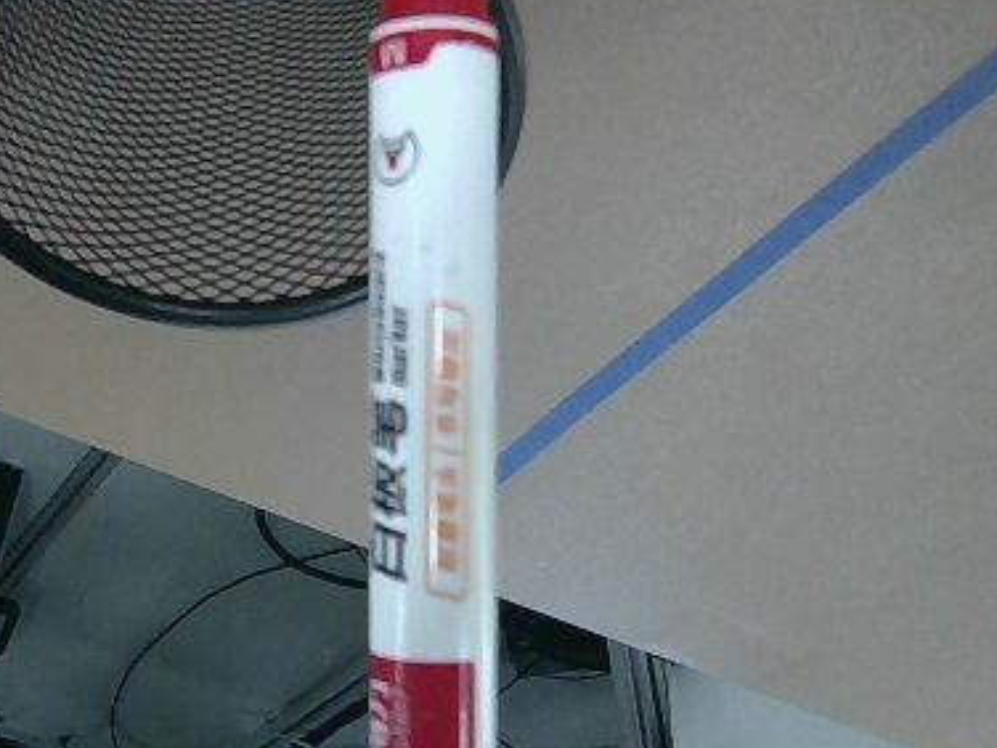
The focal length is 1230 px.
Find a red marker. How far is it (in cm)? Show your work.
Position in the image: (433, 41)
Opposite edges: (372, 480), (491, 480)
Size in the image = 491 − 372 = 119 px
Physical size ≈ 1.3 cm
Distance = focal length × physical size / size in the image = 1230 × 1.3 / 119 = 13.4 cm
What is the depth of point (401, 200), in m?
0.128
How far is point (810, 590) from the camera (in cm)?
46.9
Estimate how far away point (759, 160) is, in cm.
31.6
